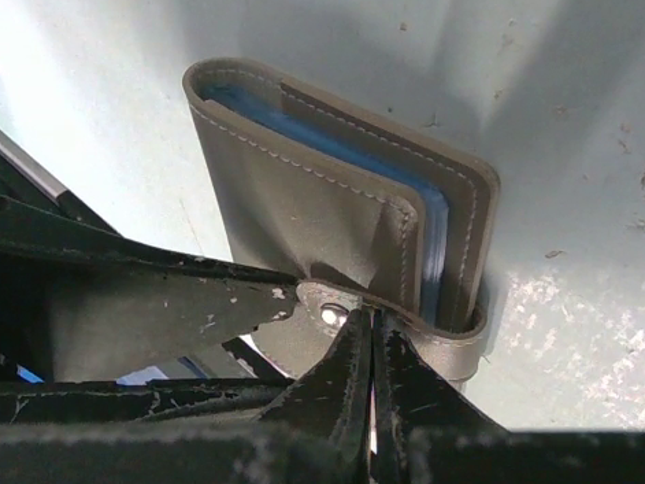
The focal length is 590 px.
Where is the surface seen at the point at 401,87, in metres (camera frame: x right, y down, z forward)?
(0.016, -0.031, 0.118)

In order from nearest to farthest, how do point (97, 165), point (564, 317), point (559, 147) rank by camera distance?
point (559, 147), point (564, 317), point (97, 165)

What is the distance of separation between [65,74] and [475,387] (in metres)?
0.19

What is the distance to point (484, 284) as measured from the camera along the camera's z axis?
0.14 m

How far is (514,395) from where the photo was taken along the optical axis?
0.15 metres

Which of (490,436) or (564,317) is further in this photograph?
(564,317)

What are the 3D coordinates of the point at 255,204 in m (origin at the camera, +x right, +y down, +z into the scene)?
(-0.017, -0.009, 0.153)

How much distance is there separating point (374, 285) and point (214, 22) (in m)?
0.08

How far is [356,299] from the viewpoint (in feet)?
0.48

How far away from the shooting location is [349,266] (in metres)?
0.14

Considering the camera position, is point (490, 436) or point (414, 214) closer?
point (490, 436)

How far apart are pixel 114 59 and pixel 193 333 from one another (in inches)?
3.73

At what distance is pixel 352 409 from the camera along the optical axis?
84 mm

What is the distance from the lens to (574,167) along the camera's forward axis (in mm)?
100

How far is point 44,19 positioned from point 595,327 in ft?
0.68

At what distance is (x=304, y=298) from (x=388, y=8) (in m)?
0.08

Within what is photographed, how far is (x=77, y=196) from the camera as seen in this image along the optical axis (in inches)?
12.42

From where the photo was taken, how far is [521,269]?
0.406ft

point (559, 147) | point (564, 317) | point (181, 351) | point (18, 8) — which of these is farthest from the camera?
point (18, 8)

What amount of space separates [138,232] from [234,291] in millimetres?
137

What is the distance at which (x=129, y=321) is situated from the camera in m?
0.16

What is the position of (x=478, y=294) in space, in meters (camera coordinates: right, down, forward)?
(0.038, 0.013, 0.139)
